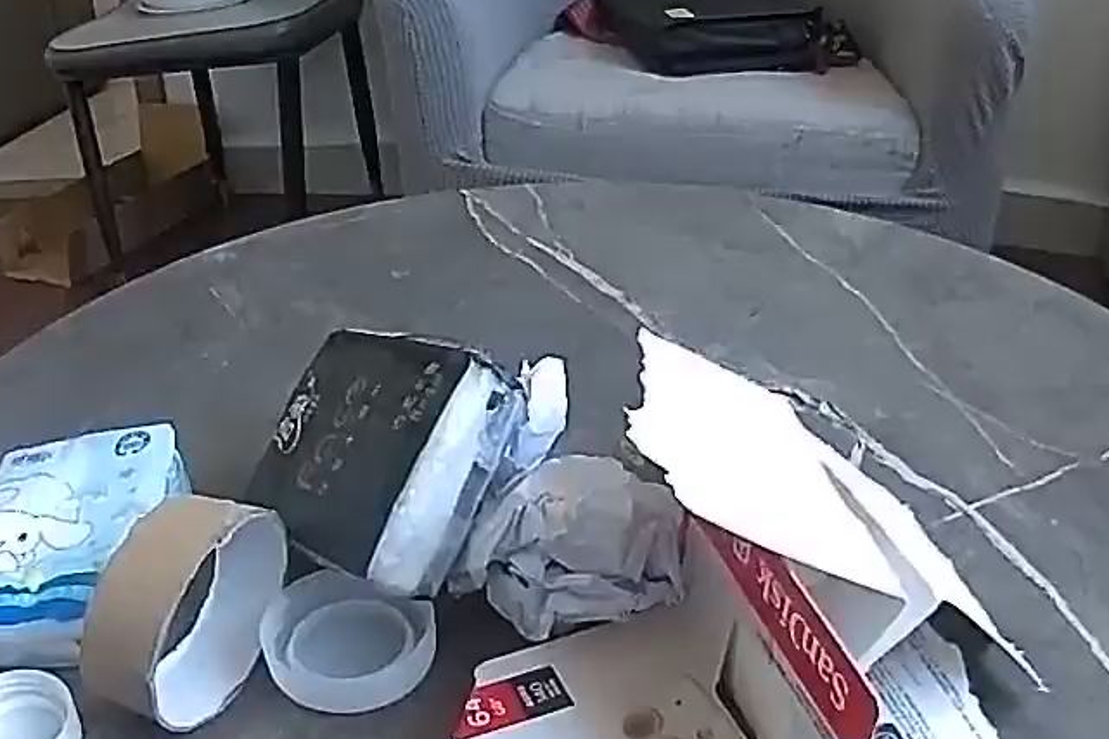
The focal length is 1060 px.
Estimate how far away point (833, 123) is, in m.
1.016
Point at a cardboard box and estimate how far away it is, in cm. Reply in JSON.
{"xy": [49, 239], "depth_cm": 181.7}
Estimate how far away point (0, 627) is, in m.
0.241
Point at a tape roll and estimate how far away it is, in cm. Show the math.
Location: (222, 544)
Edge pixels: (143, 716), (219, 500)
Apparent size = sqrt((219 - 143)**2 + (716 - 500)**2) = 229 px
True size ~ 4.9 cm
Depth = focal length * true size / apparent size = 1060 * 4.9 / 229 = 22.7 cm
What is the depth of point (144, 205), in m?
1.753
